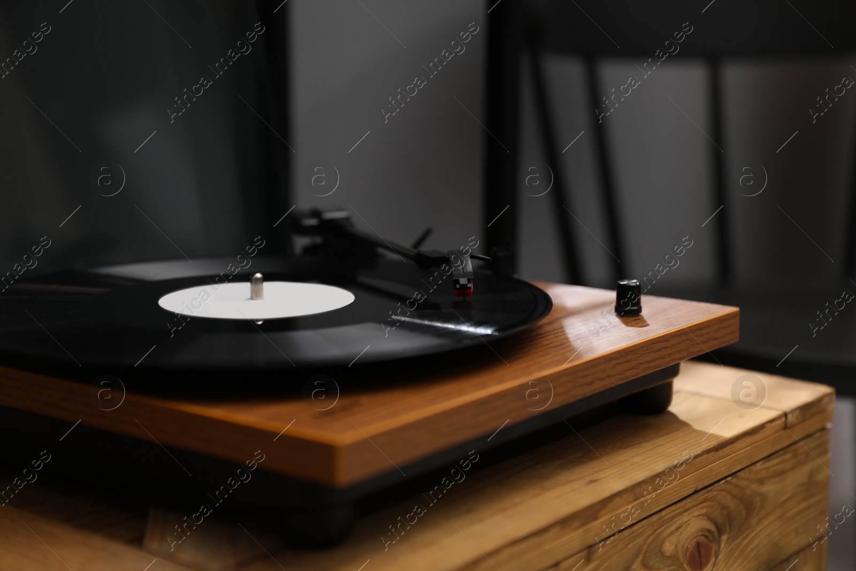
A ruler laid along the white record label would read about 10 cm.
The white record label lies at roughly 61 cm from the camera.
